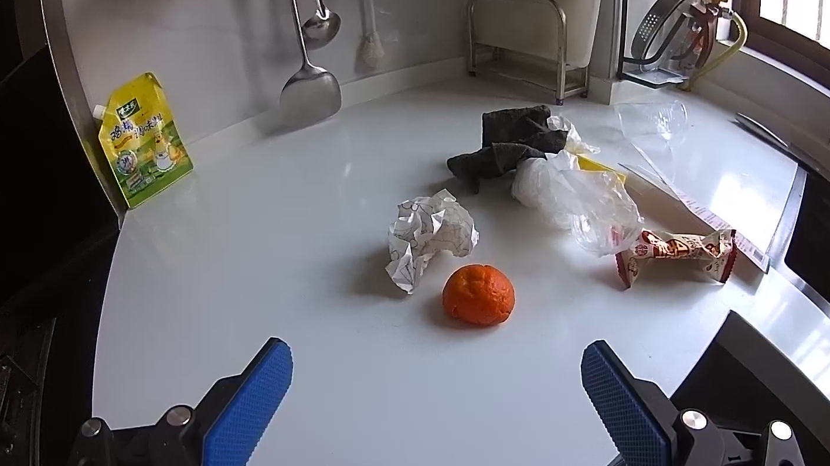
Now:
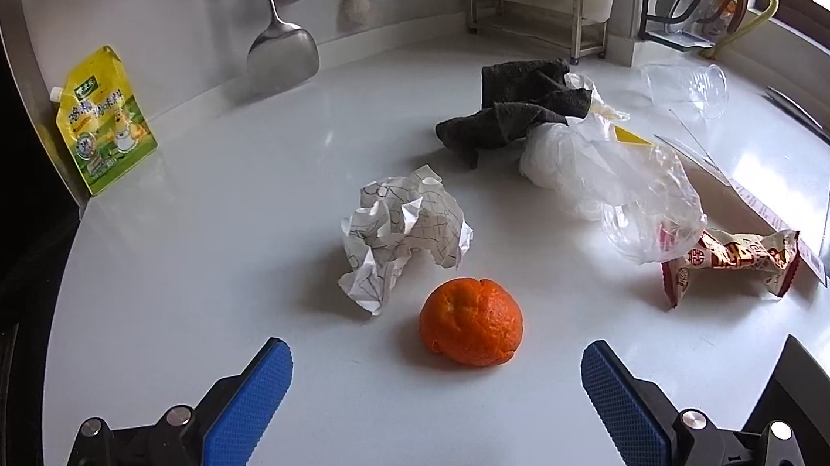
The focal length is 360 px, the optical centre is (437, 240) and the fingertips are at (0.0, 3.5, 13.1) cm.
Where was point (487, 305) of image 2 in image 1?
[490, 279]
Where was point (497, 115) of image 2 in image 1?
[494, 152]
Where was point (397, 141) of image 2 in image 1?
[416, 171]
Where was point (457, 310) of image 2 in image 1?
[470, 283]
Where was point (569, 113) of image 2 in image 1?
[548, 150]
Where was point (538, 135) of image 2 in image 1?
[524, 167]
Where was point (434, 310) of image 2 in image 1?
[453, 285]
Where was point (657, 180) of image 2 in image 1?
[605, 195]
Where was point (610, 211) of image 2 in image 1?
[577, 220]
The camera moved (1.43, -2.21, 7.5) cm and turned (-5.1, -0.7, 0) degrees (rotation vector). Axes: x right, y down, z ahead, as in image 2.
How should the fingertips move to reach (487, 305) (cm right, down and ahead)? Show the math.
In image 1: (490, 279)
Lens distortion: small
Corrected for the turn = (490, 279) rotated by (5.1, 0.7, 0) degrees = (494, 247)
Parallax in y = 247 - 305 = -58 px
Pixels from centre = 247 - 240 = 7 px
Depth = (focal length * move down - pixels from centre * move ahead) / parallax = (360 * (-2.21) - 7 * 7.5) / (-58) = (-795.6 - 52.5) / (-58) = -848.1 / (-58) = 14.6 cm
Right of the camera = (x - centre x) * depth / focal length = (487 - 437) * 14.6 / 360 = 2.0 cm
Down from the camera = (y - centre y) * depth / focal length = (305 - 240) * 14.6 / 360 = 2.6 cm
Offset = (right, down, depth) - fingertips = (2.0, 2.6, 14.6) - (0.0, 3.5, 13.1) = (2.0, -0.9, 1.5) cm
Would closing now pinch that exact spot? no
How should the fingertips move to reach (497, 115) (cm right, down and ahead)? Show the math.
In image 1: (494, 152)
Lens distortion: small
Corrected for the turn = (494, 152) rotated by (5.1, 0.7, 0) degrees = (500, 117)
Parallax in x = 500 - 497 = 3 px, too small to triangulate
Depth: about 21.8 cm
Right of the camera: about 3.8 cm
Down from the camera: about -8.1 cm
Offset = (right, down, depth) - fingertips = (3.8, -8.1, 21.8) - (0.0, 3.5, 13.1) = (3.8, -11.6, 8.7) cm
Would closing now pinch that exact spot? no
